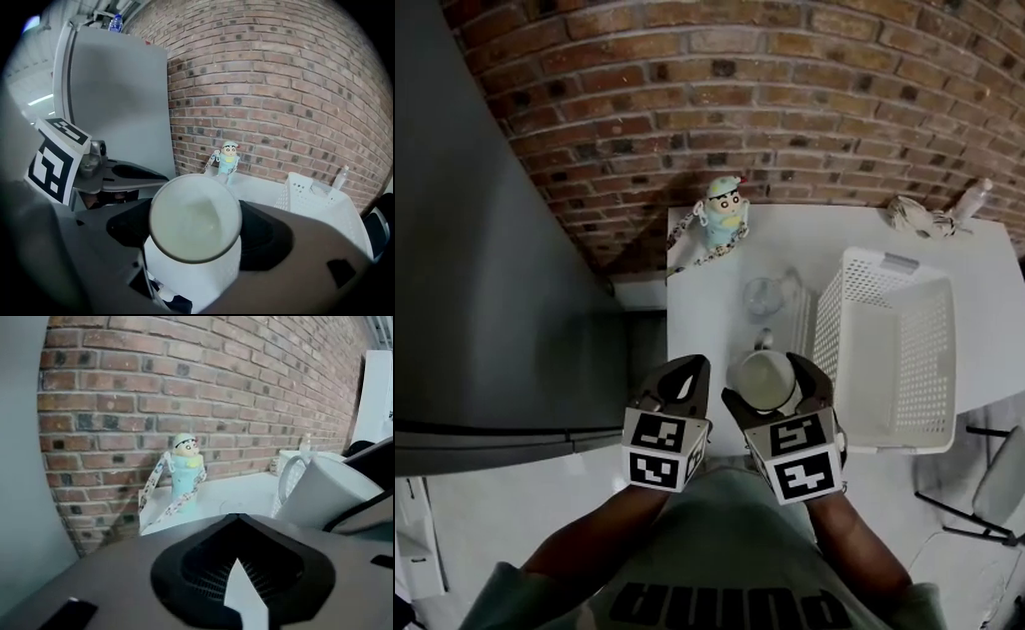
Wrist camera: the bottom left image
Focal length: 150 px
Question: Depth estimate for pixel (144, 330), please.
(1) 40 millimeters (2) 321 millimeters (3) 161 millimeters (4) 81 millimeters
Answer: (2)

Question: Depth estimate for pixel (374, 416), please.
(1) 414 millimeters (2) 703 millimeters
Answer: (2)

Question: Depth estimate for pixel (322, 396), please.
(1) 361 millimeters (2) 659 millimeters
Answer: (2)

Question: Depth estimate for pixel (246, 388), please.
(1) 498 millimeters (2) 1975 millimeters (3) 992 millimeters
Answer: (1)

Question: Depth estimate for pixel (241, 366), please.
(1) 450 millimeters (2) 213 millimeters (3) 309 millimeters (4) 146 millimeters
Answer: (1)

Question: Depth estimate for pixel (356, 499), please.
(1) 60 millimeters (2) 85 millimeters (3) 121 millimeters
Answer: (1)

